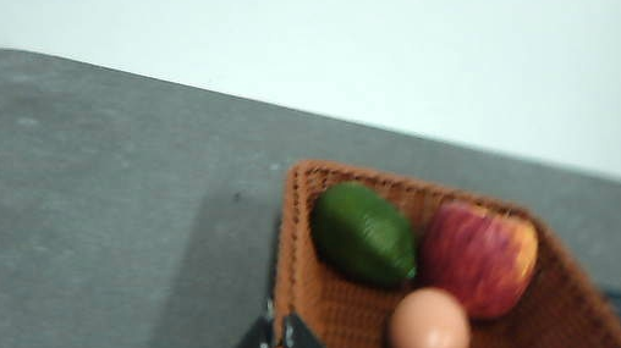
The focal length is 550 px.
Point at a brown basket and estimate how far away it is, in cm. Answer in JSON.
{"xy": [562, 327], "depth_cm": 33.7}
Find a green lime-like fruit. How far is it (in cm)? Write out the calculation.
Pixel: (361, 235)
Opposite edges: (317, 201), (415, 274)
Span in pixels = sqrt((415 - 317)^2 + (274 - 201)^2) = 122 px
Physical span: about 8.2 cm
Distance = focal length * physical span / span in pixels = 550 * 8.2 / 122 = 37.0 cm
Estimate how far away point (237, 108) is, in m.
0.700
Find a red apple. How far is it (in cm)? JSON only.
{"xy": [478, 253], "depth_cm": 34.3}
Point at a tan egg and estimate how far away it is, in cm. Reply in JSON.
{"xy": [429, 321], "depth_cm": 30.2}
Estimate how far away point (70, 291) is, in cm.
33.3
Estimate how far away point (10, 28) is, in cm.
69.0
